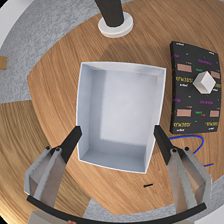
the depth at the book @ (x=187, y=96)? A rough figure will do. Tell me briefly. Estimated at 17 cm.
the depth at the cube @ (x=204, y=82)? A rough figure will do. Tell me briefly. Estimated at 13 cm.
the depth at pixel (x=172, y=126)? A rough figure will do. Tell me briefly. Estimated at 19 cm.
